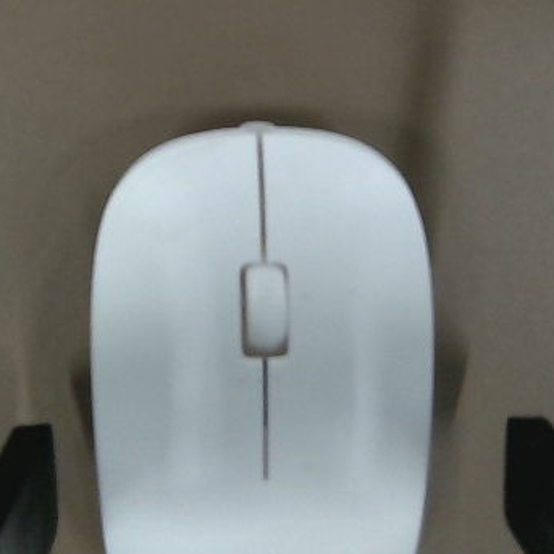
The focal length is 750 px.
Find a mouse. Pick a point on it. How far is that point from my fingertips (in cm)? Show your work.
Where the fingertips would meet: at (274, 438), depth: about 16.0 cm
Mouse: at (260, 285), depth: about 12.2 cm
Forward = object depth - fingertip depth = 12.2 - 16.0 = -3.8 cm
Right of the fingertips: about -0.5 cm
Down from the fingertips: about -3.9 cm
Total distance = sqrt(forward^2 + right^2 + down^2) = sqrt((-3.8)^2 + (-0.5)^2 + (-3.9)^2) = 5.5 cm
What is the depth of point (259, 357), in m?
0.124
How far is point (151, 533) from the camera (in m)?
0.132
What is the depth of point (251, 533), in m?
0.132
